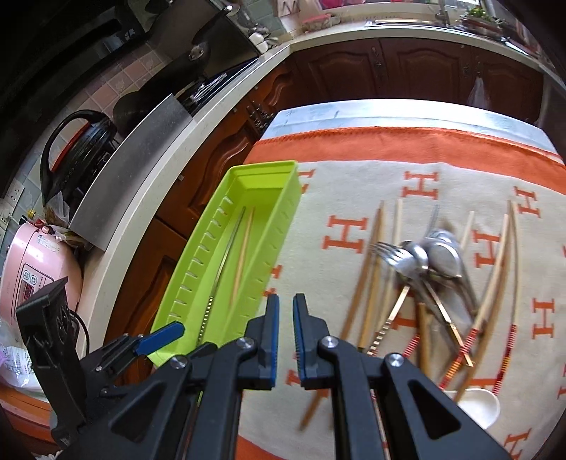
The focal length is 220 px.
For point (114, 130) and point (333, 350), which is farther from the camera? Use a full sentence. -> Of point (114, 130) and point (333, 350), the one sitting further away is point (114, 130).
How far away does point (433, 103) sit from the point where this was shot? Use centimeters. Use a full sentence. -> The camera depth at point (433, 103) is 27.8 cm.
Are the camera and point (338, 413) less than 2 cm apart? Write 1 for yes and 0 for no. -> 0
